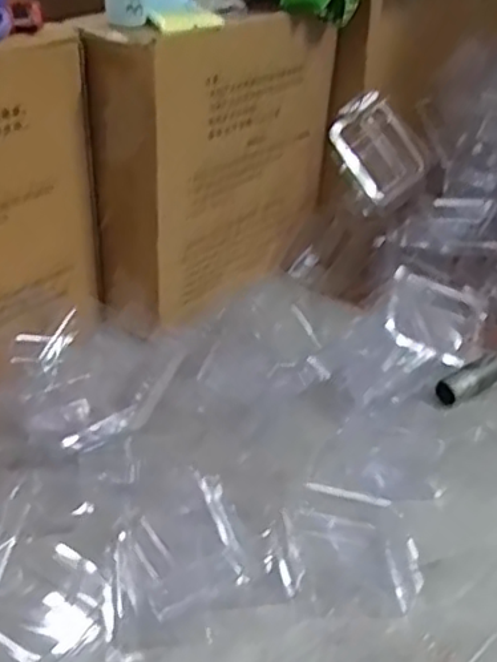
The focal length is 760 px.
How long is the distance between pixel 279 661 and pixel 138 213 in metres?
0.386

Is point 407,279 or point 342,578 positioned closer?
point 342,578

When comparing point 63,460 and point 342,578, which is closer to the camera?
point 342,578

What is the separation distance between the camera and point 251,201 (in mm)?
773

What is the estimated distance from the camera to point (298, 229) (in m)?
0.862

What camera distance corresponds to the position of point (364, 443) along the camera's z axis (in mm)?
592

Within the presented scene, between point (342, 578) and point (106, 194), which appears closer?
point (342, 578)

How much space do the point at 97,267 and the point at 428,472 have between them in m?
0.341

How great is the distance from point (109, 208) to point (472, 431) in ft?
1.191

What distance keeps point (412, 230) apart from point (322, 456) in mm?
304

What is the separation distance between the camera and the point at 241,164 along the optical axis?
732 mm

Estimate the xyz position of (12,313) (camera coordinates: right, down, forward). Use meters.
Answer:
(-0.202, -0.015, 0.637)

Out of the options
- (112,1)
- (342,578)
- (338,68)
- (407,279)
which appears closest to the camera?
(342,578)

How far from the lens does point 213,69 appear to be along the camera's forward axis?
2.120 ft

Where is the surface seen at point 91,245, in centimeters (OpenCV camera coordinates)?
(-14.4, -7.8, 68.5)

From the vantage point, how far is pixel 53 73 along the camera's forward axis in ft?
1.935

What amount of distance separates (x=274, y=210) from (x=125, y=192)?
0.666ft

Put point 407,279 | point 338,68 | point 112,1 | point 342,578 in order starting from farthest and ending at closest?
point 338,68, point 407,279, point 112,1, point 342,578

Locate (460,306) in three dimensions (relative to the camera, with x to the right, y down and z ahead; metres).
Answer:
(0.192, -0.022, 0.712)

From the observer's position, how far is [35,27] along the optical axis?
572 millimetres

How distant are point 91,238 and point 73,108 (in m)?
0.118

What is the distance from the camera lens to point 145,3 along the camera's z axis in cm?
64.7

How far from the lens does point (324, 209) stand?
2.898 ft
